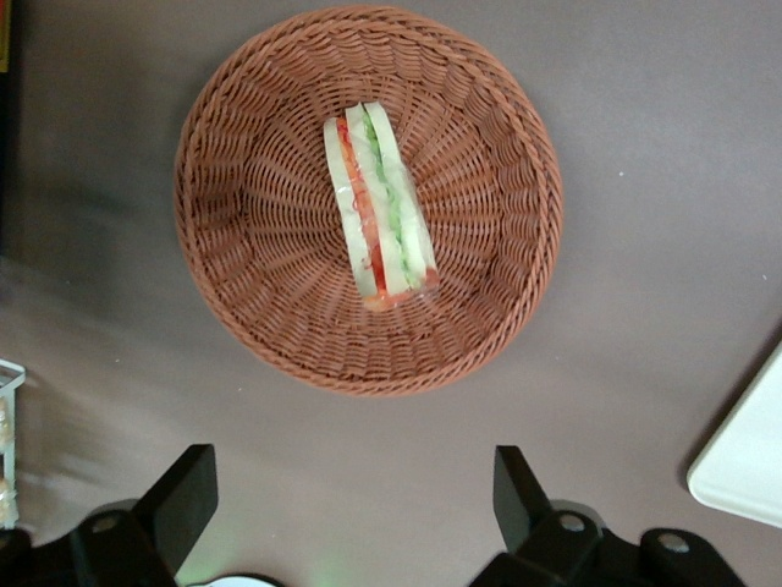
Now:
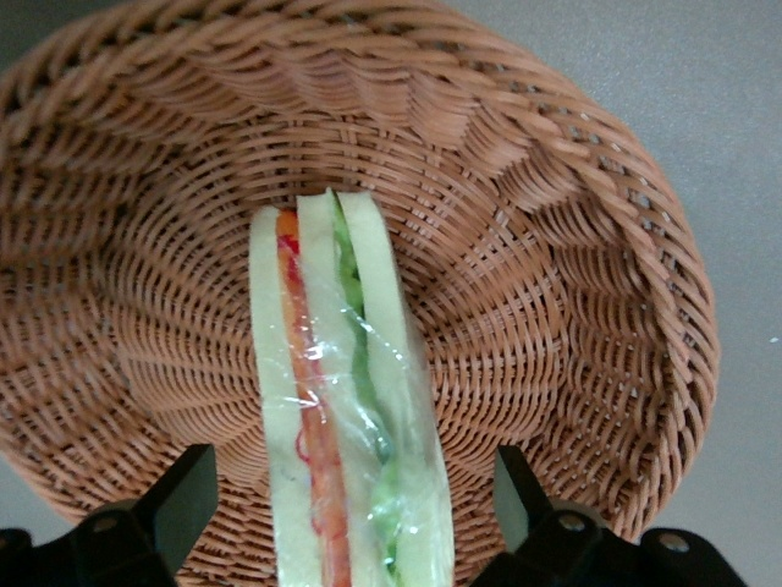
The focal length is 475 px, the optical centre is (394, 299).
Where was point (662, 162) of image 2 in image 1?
[528, 75]
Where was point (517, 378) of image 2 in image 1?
[473, 210]
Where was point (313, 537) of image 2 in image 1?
[363, 233]
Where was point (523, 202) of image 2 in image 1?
[456, 101]
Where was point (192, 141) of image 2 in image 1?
[291, 96]
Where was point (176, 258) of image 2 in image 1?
[283, 161]
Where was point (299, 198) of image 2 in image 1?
[346, 109]
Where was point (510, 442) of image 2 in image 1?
[478, 259]
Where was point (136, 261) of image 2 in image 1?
[262, 167]
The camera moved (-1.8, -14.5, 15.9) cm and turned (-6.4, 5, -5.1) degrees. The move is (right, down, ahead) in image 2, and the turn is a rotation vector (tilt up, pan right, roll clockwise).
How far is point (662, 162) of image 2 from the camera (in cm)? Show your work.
In image 1: (528, 75)
Lens distortion: small
Without the rotation = (528, 75) rotated by (6.4, -5, 5.1) degrees = (513, 24)
Shift in x = 513 - 662 = -149 px
Pixels from centre = 513 - 394 = 119 px
Depth = (focal length * move right - pixels from centre * move ahead) / shift = (475 * (-1.8) - 119 * 15.9) / (-149) = (-855 - 1892.1) / (-149) = -2747.1 / (-149) = 18.4 cm
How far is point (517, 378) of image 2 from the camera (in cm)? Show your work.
In image 1: (473, 210)
Lens distortion: small
Without the rotation = (473, 210) rotated by (6.4, -5, 5.1) degrees = (443, 161)
Shift in y = 161 - 378 = -217 px
Pixels from centre = 161 - 299 = -138 px
Depth = (focal length * move down - pixels from centre * move ahead) / shift = (475 * (-14.5) - (-138) * 15.9) / (-217) = (-6887.5 - (-2194.2)) / (-217) = -4693.3 / (-217) = 21.6 cm
